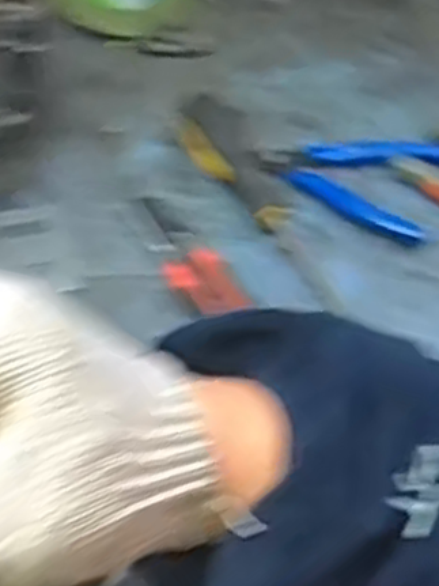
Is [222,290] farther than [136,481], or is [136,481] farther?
[222,290]

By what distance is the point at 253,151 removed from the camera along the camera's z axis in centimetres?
58.5

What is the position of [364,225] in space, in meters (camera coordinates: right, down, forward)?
(0.085, -0.040, 0.559)

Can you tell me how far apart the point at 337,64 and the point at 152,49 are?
0.13 metres

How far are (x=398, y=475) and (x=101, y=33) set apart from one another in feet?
1.50

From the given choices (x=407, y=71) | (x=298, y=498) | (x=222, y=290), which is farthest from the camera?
(x=407, y=71)

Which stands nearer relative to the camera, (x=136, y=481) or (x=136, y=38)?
(x=136, y=481)

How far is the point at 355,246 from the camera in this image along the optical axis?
55.2cm

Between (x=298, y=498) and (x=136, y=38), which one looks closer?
(x=298, y=498)

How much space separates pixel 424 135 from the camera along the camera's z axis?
60.5 cm

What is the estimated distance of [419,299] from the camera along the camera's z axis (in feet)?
1.74

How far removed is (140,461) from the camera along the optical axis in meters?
0.26

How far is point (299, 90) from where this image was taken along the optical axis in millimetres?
629

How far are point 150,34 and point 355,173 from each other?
0.18 meters

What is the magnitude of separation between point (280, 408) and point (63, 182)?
1.034 ft

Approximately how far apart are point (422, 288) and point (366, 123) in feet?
0.45

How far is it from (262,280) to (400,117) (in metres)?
0.17

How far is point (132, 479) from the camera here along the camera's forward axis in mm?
254

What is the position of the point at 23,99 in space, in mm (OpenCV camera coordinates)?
(-112, -111, 535)

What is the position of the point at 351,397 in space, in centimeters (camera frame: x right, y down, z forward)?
(4.1, 3.3, 29.7)

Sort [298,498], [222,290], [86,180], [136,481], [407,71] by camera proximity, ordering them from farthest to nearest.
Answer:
[407,71] > [86,180] > [222,290] > [298,498] > [136,481]

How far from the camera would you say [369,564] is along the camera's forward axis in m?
0.30

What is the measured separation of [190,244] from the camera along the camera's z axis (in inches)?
21.64
